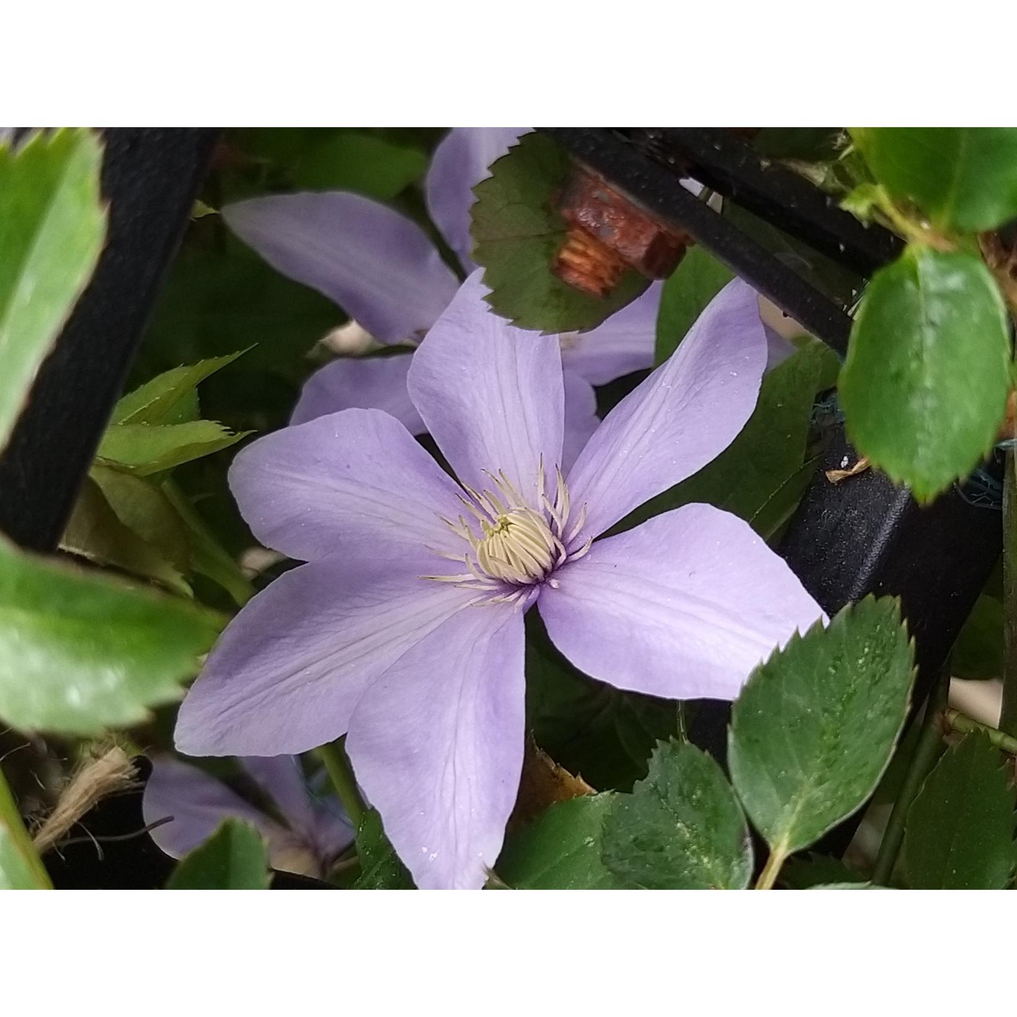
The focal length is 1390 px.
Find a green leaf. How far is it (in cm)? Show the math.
Position in the image: (820, 723)
Endpoints: (763, 835), (887, 597)
Size in the image = sqrt((887 - 763)**2 + (835 - 597)**2) = 268 px
Actual size ~ 3.9 cm
Depth = focal length * actual size / size in the image = 1390 * 3.9 / 268 = 20.2 cm
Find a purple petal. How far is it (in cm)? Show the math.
Position in the image: (308, 656)
Endpoints: (178, 743), (446, 562)
Size in the image = sqrt((446 - 178)**2 + (743 - 562)**2) = 323 px
Actual size ~ 5.1 cm
Depth = focal length * actual size / size in the image = 1390 * 5.1 / 323 = 21.9 cm
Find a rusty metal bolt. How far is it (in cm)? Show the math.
Position in the image: (610, 238)
Endpoints: (557, 208), (673, 271)
Size in the image = sqrt((673 - 557)**2 + (271 - 208)**2) = 132 px
Actual size ~ 2.0 cm
Depth = focal length * actual size / size in the image = 1390 * 2.0 / 132 = 21.1 cm
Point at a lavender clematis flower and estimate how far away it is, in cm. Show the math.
Position in the image: (482, 567)
Endpoints: (182, 751), (756, 395)
Size in the image = sqrt((756 - 182)**2 + (751 - 395)**2) = 675 px
Actual size ~ 10.7 cm
Depth = focal length * actual size / size in the image = 1390 * 10.7 / 675 = 22.0 cm
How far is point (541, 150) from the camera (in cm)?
20.8
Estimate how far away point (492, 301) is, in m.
0.22
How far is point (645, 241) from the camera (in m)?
0.21
